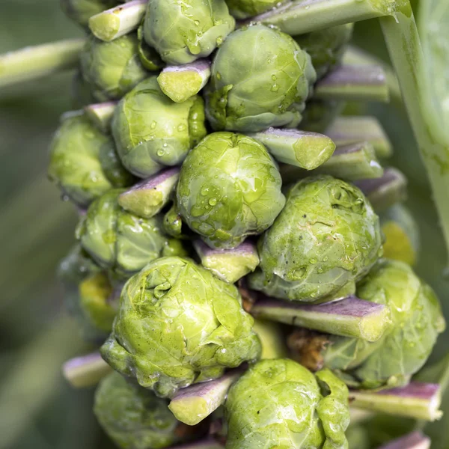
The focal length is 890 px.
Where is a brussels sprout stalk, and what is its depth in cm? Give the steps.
Pixel: (328, 316)
Opposite edges: (251, 309), (388, 322)
Apparent span = √((388 - 251)² + (322 - 309)²) = 138 px
True span ≈ 3.7 cm
Distance = focal length · true span / apparent span = 890 · 3.7 / 138 = 23.9 cm
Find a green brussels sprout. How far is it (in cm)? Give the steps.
Pixel: (179, 328)
Opposite edges: (107, 340), (252, 319)
Apparent span = √((252 - 107)² + (340 - 319)²) = 147 px
True span ≈ 3.7 cm
Distance = focal length · true span / apparent span = 890 · 3.7 / 147 = 22.4 cm
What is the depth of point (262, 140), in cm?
23.6
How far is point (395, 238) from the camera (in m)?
0.30
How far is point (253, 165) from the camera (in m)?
0.23
